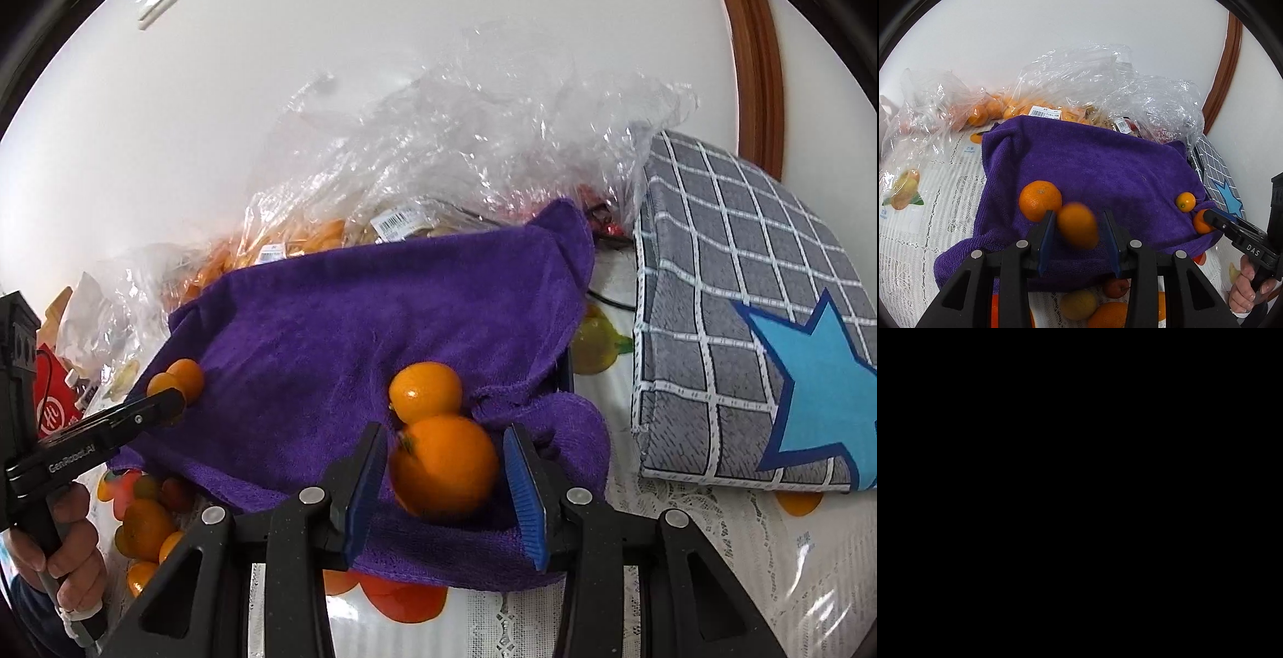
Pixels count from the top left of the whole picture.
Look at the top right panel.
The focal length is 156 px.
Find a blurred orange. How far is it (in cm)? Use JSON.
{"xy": [1078, 226], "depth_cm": 11.9}
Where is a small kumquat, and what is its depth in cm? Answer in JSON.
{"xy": [1185, 201], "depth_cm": 19.1}
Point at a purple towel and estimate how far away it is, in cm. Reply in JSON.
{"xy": [1094, 171], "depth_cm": 21.5}
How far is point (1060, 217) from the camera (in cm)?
12.6
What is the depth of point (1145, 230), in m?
0.17
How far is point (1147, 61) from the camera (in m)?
0.32
